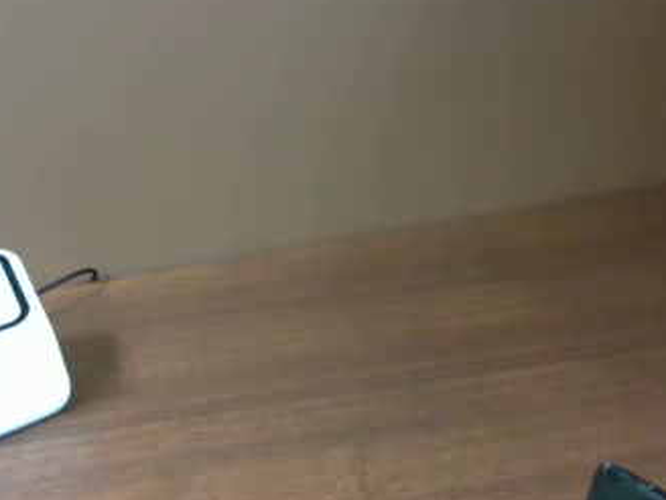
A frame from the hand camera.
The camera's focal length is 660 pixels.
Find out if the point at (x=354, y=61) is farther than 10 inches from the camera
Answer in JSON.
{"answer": true}
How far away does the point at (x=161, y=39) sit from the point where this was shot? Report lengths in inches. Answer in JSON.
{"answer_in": 21.7}
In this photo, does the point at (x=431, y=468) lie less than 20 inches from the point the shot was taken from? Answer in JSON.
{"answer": true}
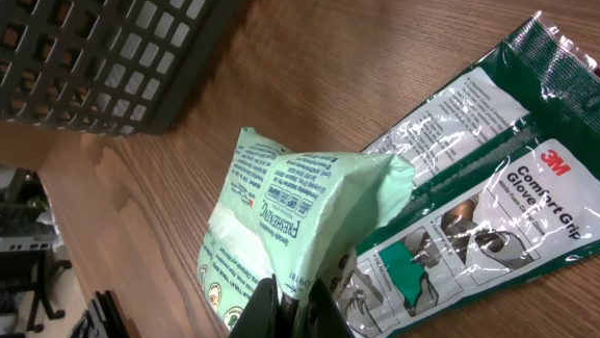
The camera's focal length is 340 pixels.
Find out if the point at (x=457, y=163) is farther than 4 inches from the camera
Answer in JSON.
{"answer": true}
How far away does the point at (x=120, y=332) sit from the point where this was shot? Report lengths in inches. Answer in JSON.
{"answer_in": 16.4}
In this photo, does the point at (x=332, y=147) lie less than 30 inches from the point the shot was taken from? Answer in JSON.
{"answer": true}
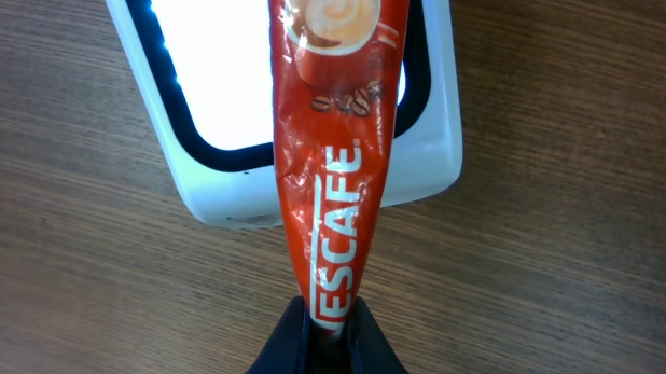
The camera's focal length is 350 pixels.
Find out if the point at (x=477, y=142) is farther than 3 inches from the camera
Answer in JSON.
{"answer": true}
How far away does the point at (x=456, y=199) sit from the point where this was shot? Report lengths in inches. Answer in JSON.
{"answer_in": 6.2}
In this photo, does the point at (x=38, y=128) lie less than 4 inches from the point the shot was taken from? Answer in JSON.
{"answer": false}
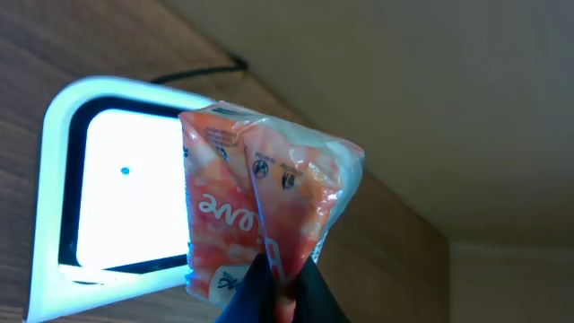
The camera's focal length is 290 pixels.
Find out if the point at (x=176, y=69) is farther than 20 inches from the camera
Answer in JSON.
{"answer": false}
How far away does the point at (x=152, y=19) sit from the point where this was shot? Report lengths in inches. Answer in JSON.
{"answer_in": 9.2}
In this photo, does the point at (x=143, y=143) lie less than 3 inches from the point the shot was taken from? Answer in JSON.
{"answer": false}
